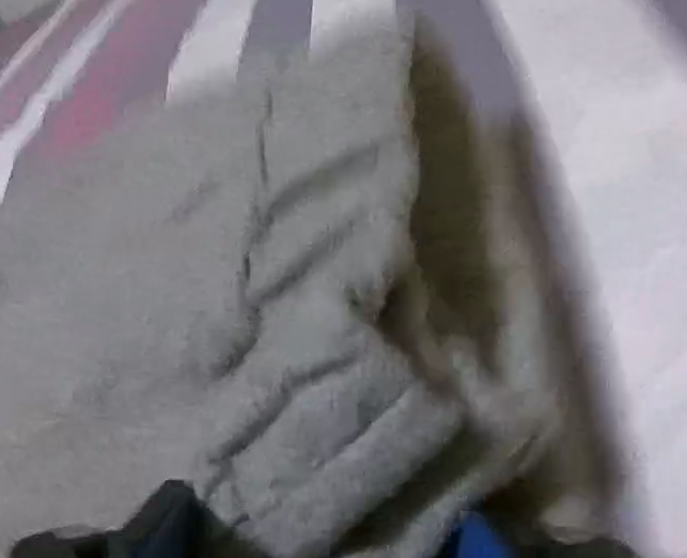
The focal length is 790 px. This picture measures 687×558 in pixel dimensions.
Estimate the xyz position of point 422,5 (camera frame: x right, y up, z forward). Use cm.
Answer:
(4.0, 13.8, 38.3)

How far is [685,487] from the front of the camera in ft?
0.48

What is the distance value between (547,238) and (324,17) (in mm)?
267

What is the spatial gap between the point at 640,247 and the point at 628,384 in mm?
44

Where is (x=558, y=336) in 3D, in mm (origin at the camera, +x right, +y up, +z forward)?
(54, -14, 194)

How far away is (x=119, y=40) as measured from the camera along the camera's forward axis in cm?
69.1

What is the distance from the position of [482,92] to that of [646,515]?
0.617ft

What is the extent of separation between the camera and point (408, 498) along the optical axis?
134mm

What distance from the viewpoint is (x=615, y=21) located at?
283 mm

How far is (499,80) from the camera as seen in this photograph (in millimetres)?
293

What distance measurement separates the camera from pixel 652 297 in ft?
0.61

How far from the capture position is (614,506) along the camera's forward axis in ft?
0.51

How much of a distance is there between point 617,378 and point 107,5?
84.7 cm

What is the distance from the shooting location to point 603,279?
200 millimetres

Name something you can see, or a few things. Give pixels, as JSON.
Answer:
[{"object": "pants", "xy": [240, 283]}]
